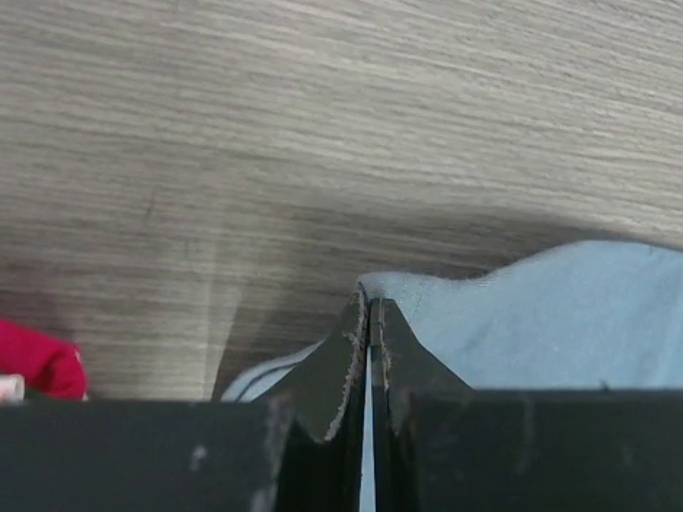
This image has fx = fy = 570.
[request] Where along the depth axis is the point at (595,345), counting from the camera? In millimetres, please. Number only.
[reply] 242
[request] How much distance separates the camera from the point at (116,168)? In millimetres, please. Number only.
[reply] 183
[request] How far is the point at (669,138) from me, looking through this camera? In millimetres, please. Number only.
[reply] 233
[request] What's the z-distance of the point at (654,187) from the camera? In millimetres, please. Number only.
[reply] 236
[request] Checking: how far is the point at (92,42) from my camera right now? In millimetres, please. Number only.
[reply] 174
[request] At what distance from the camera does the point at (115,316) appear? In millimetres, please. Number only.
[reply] 192
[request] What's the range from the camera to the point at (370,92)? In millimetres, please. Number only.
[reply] 198
